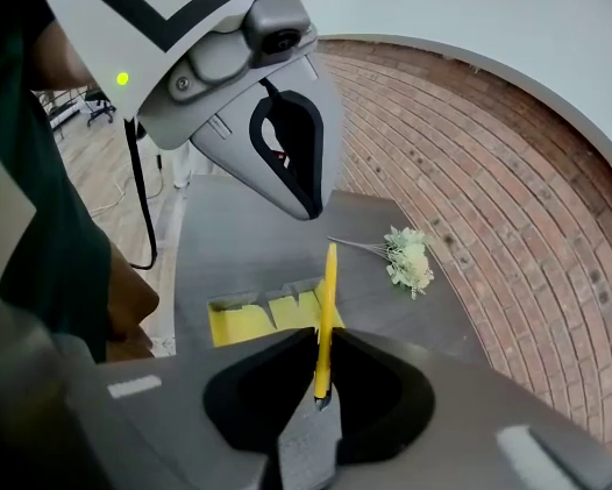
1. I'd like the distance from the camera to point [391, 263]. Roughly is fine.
49 centimetres
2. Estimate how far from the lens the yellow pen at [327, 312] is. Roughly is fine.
12 centimetres
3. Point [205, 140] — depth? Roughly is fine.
8 centimetres
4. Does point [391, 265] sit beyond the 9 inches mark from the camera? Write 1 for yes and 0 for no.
1
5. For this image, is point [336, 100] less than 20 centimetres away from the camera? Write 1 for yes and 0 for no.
1
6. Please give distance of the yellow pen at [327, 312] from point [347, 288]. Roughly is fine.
29 centimetres
